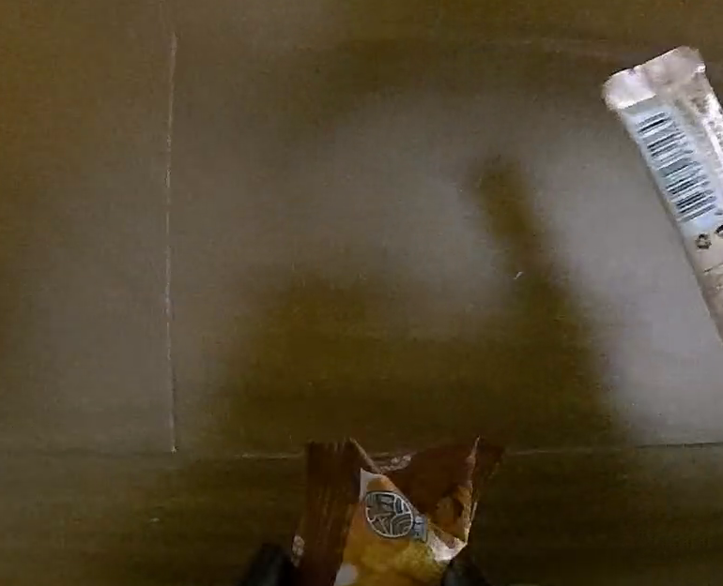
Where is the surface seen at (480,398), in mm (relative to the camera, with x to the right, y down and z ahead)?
(41, 36, 236)

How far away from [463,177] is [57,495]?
7.05 inches

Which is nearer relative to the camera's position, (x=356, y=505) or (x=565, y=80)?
(x=356, y=505)

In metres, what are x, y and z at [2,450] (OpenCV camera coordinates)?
(-0.129, 0.053, 0.223)

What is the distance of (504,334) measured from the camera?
0.236 m

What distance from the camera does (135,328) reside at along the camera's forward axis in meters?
0.226

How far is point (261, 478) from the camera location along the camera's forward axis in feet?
0.757

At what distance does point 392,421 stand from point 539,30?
0.487 feet

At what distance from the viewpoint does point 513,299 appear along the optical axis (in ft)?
0.775

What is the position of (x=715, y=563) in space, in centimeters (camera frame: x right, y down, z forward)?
(14.6, 10.6, 24.5)

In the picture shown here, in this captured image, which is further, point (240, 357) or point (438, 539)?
point (240, 357)

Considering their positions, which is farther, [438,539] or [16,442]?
[16,442]

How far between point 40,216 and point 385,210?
11.7 cm

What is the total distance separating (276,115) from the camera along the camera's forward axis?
9.00 inches

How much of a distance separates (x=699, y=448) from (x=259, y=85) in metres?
0.208

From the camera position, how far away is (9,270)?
8.75 inches

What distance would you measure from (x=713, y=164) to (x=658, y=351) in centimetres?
10.6

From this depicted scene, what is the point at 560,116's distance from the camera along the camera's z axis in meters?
0.236

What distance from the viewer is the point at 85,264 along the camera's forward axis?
225mm

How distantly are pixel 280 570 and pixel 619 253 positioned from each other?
17.2 centimetres

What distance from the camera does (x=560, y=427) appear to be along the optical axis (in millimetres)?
238
